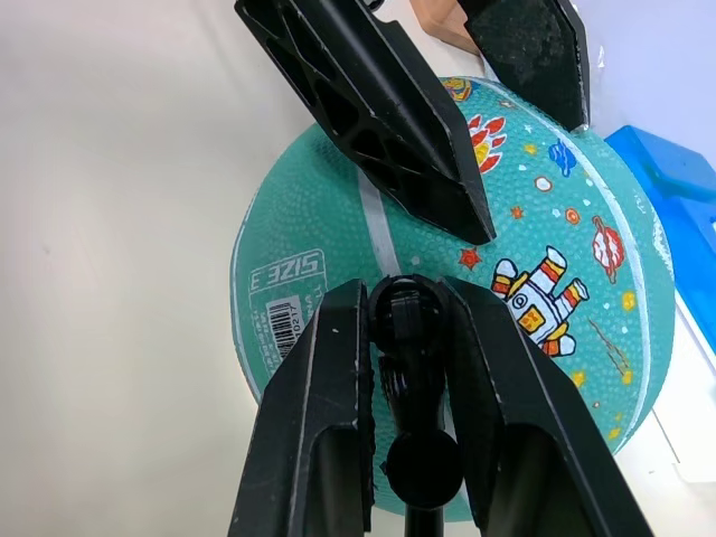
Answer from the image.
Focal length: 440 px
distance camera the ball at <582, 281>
10.6 cm
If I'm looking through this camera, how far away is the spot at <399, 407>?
8.9 cm
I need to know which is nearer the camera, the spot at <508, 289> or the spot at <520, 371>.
the spot at <520, 371>
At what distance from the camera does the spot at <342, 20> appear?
10.0 cm
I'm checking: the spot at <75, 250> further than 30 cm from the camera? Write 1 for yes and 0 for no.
0
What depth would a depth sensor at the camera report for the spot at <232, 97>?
32.8 cm
